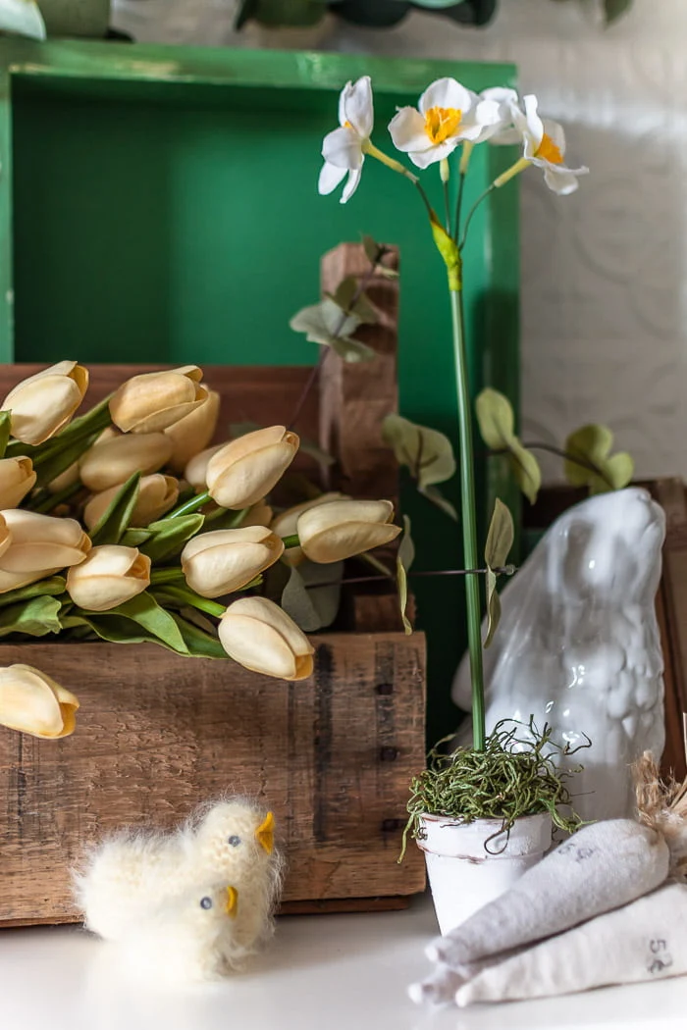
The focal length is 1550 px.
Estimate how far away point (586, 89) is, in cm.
101.4
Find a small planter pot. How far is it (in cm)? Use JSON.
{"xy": [476, 863], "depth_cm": 68.1}
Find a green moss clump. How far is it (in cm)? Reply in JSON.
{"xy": [494, 783], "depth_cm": 68.9}
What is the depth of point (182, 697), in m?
0.72
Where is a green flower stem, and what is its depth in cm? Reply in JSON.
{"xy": [469, 521], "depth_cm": 72.7}
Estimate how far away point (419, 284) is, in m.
0.98
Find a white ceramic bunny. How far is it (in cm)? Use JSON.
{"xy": [586, 644], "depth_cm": 77.7}
